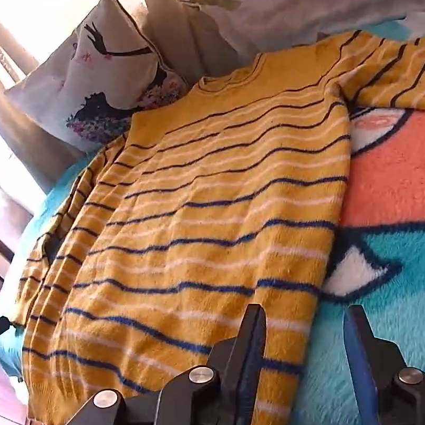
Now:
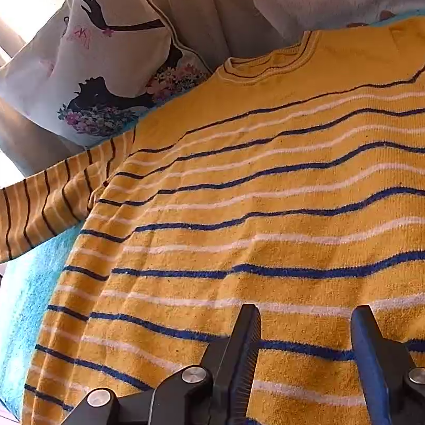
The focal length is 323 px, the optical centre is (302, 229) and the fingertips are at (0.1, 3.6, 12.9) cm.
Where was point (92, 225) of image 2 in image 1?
[93, 199]
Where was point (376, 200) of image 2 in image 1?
[268, 157]
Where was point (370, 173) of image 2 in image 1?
[268, 142]
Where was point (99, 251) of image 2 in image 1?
[97, 215]
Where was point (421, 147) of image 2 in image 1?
[307, 125]
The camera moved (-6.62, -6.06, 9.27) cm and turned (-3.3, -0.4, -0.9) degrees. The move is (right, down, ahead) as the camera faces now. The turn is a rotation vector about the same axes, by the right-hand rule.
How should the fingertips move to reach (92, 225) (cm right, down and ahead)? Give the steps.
Match in image 1: (93, 199)
Lens distortion: too large to triangulate
Depth ≈ 26.8 cm
Right of the camera ≈ -20.7 cm
Down from the camera ≈ -0.4 cm
Offset = (right, down, depth) − fingertips = (-20.7, -0.4, 26.8) − (0.1, 3.6, 12.9) = (-20.8, -4.0, 13.9) cm
If I closed now, would that point be between the fingertips? no
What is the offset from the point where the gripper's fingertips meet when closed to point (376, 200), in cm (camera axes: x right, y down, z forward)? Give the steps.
Match in image 1: (268, 157)
Lens distortion: small
Without the rotation = (268, 157) rotated by (3.3, 0.4, 0.9) degrees = (271, 137)
Disparity in x = 271 − 376 = -105 px
Pixels from centre = 271 − 302 = -31 px
Depth = (focal length × move right − pixels from centre × move ahead) / disparity = (323 × (-6.62) − (-31) × 9.27) / (-105) = (-2138.26 − (-287.37)) / (-105) = -1850.89 / (-105) = 17.6 cm
Right of the camera = (x − centre x) × depth / focal length = (376 − 302) × 17.6 / 323 = 4.0 cm
Down from the camera = (y − centre y) × depth / focal length = (200 − 229) × 17.6 / 323 = -1.6 cm
Offset = (right, down, depth) − fingertips = (4.0, -1.6, 17.6) − (0.1, 3.6, 12.9) = (3.9, -5.2, 4.7) cm
If I closed now, would that point be between the fingertips? no
